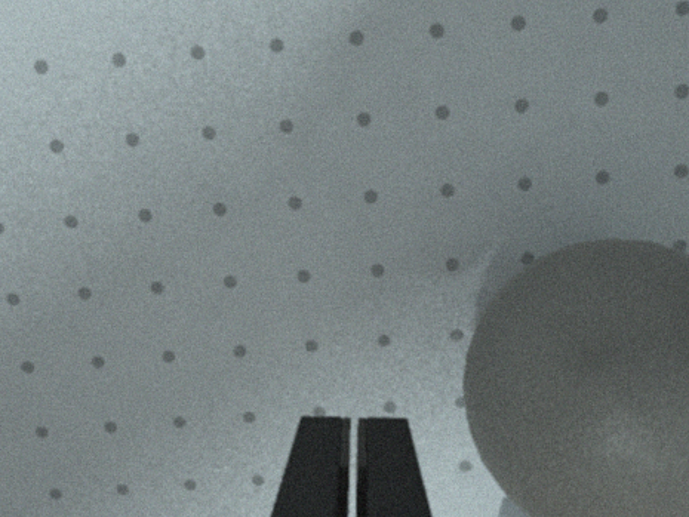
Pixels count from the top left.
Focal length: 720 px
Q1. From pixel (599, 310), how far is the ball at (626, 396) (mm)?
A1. 16mm

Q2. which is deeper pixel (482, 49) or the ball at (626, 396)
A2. pixel (482, 49)

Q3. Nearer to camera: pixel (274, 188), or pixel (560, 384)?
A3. pixel (560, 384)

